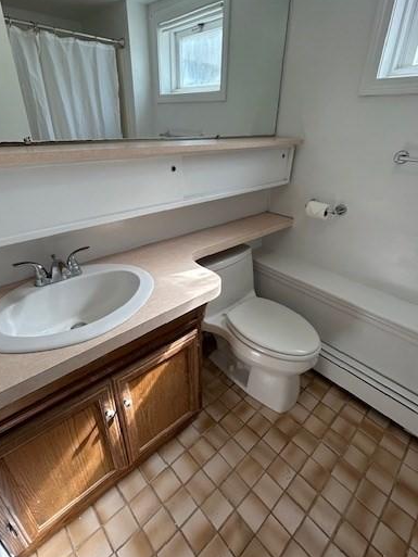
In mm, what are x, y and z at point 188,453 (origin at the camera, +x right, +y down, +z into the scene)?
(-92, 772, 1360)

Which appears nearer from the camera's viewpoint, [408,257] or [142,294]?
[142,294]

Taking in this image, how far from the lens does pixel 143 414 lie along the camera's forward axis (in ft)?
3.74

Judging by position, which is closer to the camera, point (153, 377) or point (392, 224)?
point (153, 377)

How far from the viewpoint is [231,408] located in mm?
1559

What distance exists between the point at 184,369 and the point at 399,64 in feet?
5.30

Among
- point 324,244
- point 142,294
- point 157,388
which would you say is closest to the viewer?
point 142,294

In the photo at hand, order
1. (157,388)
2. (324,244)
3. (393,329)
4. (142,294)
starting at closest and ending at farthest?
(142,294)
(157,388)
(393,329)
(324,244)

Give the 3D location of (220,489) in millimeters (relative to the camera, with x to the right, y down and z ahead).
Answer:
(49, 845, 1246)

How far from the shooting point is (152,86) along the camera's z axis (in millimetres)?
1133

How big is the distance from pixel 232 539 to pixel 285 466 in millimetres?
342

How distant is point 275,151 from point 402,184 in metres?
0.62

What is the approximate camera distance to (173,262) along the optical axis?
3.93ft

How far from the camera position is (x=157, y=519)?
1.16 meters

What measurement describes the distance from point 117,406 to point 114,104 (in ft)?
3.58

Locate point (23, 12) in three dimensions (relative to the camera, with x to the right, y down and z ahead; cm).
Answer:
(-55, -79, 79)

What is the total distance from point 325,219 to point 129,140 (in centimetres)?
110

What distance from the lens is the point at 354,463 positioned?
52.9 inches

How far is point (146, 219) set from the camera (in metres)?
1.31

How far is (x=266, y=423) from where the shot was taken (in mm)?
1489

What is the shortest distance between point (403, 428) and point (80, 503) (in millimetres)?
1446

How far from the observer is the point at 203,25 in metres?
1.23

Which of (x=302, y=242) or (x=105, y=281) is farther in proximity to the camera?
(x=302, y=242)
